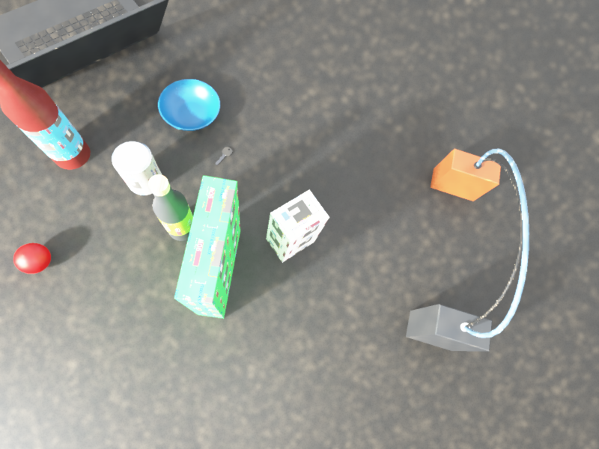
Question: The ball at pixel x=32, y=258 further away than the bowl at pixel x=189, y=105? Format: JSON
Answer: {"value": false}

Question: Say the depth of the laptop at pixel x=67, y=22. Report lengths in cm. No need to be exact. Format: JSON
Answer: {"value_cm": 92}

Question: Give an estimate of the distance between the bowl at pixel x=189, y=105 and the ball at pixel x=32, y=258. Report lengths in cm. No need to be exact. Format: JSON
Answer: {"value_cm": 47}

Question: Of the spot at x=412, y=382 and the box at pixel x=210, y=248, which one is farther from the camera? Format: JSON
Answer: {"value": "spot at x=412, y=382"}

